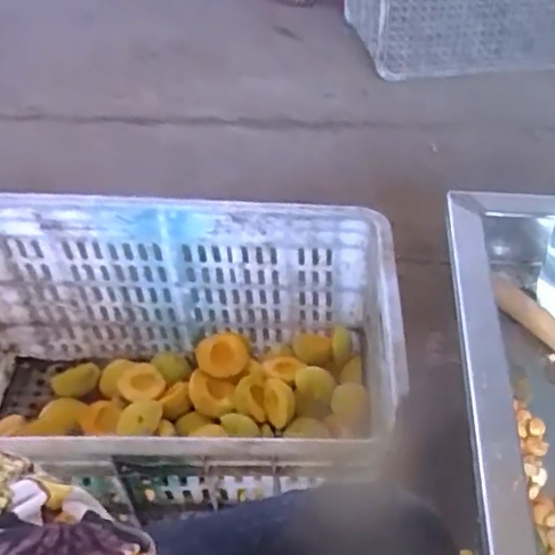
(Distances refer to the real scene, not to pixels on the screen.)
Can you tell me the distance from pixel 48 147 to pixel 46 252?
65.5cm

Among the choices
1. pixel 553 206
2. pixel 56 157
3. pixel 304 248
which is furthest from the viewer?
pixel 56 157

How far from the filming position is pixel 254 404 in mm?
900

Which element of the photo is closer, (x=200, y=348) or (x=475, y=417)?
(x=475, y=417)

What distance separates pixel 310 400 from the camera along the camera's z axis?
34.52 inches

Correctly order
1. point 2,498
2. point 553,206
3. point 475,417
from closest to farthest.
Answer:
1. point 2,498
2. point 475,417
3. point 553,206

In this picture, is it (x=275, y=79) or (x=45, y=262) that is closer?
(x=45, y=262)

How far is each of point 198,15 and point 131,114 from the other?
18.41 inches

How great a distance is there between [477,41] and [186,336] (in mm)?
1042

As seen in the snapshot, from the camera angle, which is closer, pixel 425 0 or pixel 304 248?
pixel 304 248

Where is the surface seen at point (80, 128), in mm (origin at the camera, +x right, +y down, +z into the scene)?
(-383, -283, 1545)

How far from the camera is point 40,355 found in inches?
40.70

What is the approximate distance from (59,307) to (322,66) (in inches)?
38.11

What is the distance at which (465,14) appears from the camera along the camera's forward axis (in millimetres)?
1568

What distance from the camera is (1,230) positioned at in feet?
2.910

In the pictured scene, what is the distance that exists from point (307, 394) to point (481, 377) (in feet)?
1.592

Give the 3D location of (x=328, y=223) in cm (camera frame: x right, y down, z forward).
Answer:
(6.4, -6.1, 84.4)

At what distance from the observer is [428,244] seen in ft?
3.818

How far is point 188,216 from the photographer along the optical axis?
86.0 cm

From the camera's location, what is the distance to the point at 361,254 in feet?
2.851

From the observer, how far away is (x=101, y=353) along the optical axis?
1.031 meters

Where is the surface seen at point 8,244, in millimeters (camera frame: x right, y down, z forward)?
(-313, -29, 901)

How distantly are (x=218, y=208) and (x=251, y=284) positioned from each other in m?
0.118
